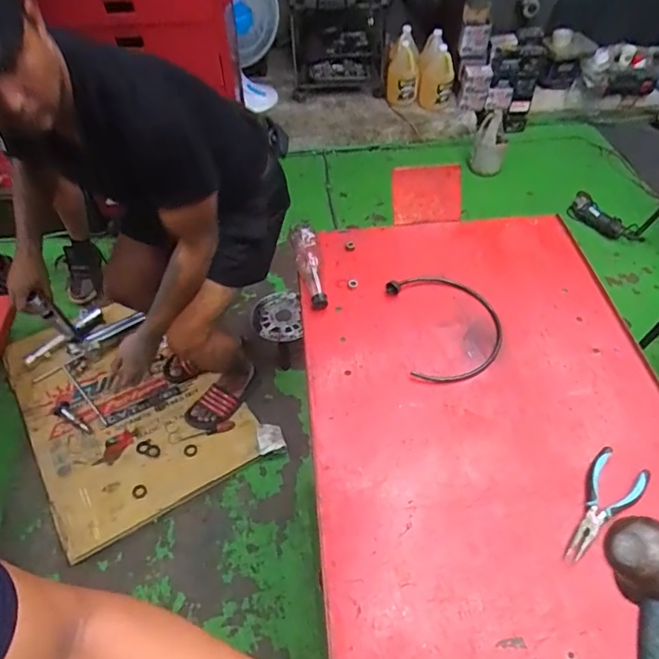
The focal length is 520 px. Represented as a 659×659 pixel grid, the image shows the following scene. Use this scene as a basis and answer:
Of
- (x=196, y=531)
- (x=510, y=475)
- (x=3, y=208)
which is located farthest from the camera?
(x=3, y=208)

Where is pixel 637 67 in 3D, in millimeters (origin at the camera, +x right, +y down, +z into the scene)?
(1402, -1192, 2355)

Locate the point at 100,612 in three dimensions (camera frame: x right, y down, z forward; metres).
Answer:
(-0.157, 0.195, 0.356)

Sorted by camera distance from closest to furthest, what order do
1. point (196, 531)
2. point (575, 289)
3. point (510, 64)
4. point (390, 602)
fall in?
point (390, 602)
point (575, 289)
point (196, 531)
point (510, 64)

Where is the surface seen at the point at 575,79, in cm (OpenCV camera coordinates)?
(110.0, -112.0, 231.8)

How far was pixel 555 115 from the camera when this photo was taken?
2.429m

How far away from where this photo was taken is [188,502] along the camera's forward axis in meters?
1.425

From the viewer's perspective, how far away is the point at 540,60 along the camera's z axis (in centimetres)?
228.0

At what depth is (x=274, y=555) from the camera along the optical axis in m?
1.339

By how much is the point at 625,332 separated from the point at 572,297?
112 millimetres

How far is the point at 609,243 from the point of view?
2.036 metres

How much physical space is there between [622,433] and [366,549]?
44.3 cm

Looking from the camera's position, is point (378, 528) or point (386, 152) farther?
point (386, 152)

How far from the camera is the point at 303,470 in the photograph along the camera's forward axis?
1475 millimetres

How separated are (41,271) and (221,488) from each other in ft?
2.402

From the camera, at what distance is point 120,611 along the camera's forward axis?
0.361 metres

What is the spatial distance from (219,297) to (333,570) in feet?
2.234

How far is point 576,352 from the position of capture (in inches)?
36.04

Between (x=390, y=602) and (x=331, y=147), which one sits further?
(x=331, y=147)

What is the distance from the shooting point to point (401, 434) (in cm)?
81.3

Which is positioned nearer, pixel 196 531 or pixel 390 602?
pixel 390 602

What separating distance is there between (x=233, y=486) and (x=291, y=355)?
1.437 feet

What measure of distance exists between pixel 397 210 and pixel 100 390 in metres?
1.097
